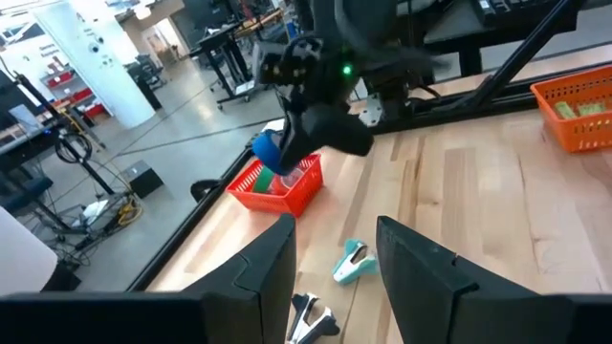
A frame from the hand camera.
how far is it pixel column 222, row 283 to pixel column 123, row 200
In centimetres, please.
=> around 343.5 cm
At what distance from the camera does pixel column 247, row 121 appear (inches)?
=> around 136.6 in
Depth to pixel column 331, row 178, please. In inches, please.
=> around 21.8 in
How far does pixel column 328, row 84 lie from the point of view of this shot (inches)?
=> around 12.4 in
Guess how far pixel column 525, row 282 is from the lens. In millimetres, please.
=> around 289 mm
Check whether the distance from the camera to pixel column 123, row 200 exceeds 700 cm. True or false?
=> false
